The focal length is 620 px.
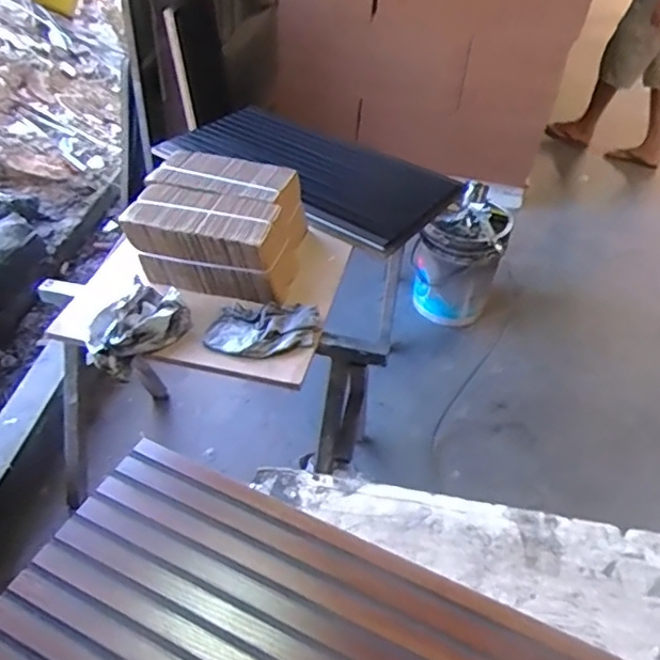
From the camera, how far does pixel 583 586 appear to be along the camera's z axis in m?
0.66

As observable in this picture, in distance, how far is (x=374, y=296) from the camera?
2.02 meters

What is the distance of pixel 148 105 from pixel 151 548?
6.754 feet

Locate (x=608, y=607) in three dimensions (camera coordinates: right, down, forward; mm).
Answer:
(293, 292, 646)

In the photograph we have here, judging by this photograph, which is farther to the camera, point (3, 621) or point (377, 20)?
point (377, 20)

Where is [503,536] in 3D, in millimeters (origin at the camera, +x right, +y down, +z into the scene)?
(198, 235, 700)

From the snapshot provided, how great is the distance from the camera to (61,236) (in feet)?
8.34

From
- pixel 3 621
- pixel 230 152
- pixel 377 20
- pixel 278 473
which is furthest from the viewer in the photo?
pixel 377 20

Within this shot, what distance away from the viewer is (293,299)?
1408mm

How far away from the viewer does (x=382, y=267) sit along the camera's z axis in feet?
6.55

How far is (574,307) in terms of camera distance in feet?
7.28

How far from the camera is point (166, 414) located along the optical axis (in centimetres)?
182.3

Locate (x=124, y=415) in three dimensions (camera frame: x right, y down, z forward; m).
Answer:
(-0.594, 0.248, 1.791)

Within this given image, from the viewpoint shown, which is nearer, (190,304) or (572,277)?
(190,304)

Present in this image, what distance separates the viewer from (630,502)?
1.77 m

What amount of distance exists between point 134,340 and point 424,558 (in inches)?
28.91

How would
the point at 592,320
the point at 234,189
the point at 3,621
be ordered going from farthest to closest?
the point at 592,320
the point at 234,189
the point at 3,621

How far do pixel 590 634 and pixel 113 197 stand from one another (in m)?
2.63

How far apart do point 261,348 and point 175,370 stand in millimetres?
642

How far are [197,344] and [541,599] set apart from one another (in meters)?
0.81

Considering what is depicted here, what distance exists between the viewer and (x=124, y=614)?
61.8 cm

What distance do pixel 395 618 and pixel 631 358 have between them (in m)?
1.73

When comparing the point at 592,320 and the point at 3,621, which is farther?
the point at 592,320
